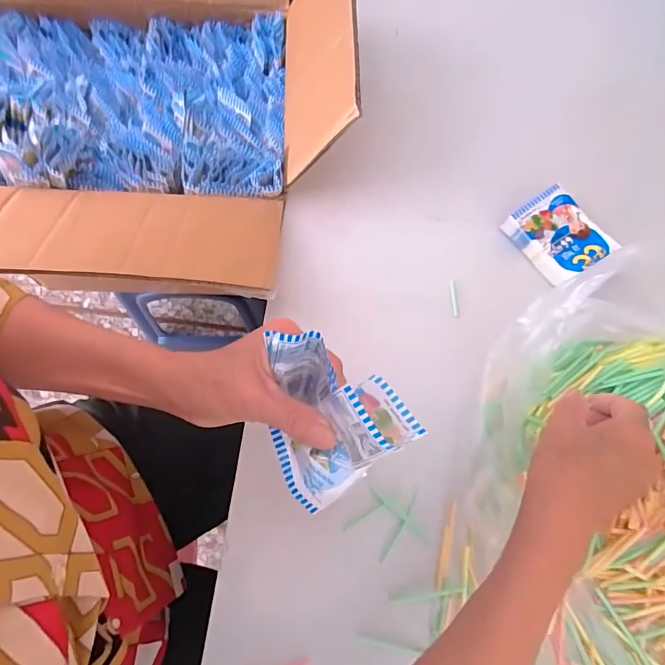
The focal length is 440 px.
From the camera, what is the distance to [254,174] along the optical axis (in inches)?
17.79

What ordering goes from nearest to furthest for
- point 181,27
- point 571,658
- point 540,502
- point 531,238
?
point 540,502 → point 571,658 → point 531,238 → point 181,27

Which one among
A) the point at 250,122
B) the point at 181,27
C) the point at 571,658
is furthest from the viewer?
the point at 181,27

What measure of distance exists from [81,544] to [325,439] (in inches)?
6.26

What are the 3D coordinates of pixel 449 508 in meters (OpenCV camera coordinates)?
(0.096, 0.144, 0.363)

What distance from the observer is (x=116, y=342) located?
11.86 inches

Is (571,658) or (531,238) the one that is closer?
(571,658)

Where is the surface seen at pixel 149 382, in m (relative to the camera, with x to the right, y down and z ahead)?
(-0.120, 0.033, 0.292)

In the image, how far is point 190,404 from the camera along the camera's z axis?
0.281m

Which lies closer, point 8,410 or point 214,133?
point 8,410

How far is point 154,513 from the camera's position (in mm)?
457

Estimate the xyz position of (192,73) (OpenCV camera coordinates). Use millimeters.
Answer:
(-169, -314, 538)

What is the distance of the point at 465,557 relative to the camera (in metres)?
0.358

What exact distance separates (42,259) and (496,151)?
802 millimetres

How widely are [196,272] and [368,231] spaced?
0.629 feet

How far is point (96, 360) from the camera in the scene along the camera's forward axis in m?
0.301

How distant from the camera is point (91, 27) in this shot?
21.65 inches

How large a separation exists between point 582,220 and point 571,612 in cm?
35.4

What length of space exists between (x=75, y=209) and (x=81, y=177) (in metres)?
0.051

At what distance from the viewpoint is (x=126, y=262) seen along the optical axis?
1.201 feet

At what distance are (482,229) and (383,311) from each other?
0.140m

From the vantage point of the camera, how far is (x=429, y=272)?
457 mm

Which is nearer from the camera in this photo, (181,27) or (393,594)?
(393,594)
